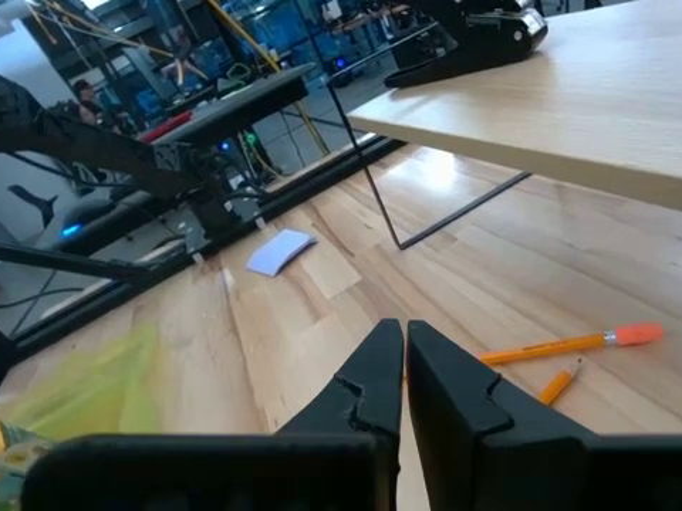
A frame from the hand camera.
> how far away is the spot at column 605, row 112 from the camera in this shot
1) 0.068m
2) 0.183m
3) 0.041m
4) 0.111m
2
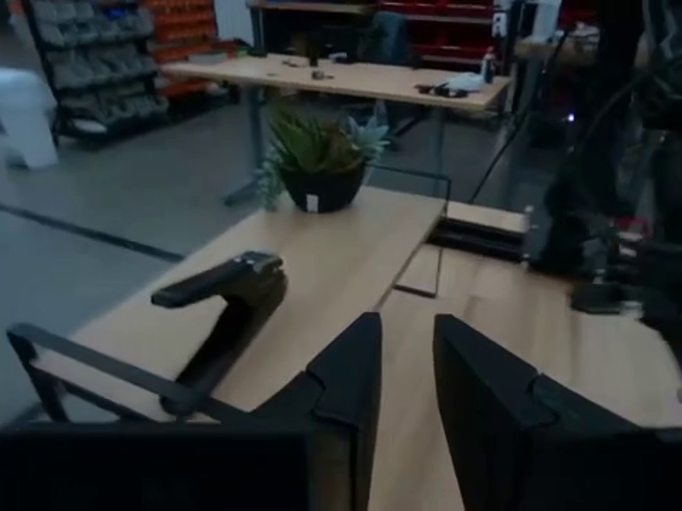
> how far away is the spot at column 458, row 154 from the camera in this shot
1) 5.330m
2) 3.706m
2
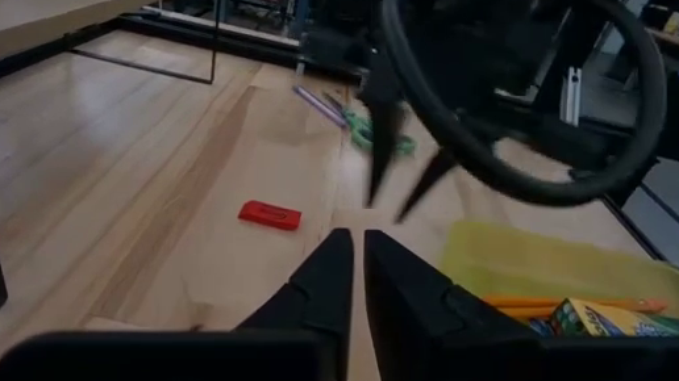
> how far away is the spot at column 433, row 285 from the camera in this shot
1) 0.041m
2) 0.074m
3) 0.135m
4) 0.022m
2
